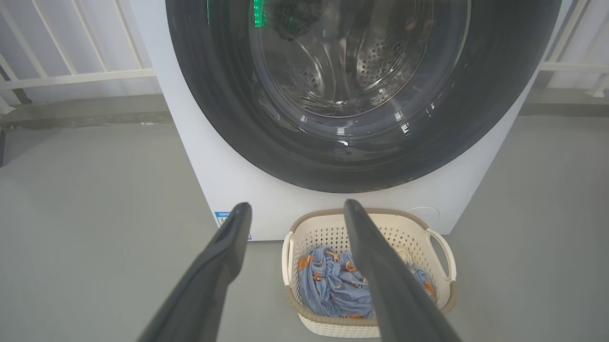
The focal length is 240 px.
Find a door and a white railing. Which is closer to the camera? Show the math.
Door: pixel (210, 95), depth ≈ 32.0 cm
White railing: pixel (72, 76), depth ≈ 99.4 cm
Comparison: 32.0 < 99.4
Answer: door
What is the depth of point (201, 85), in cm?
31.1
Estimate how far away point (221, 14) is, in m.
0.28
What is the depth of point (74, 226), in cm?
63.8
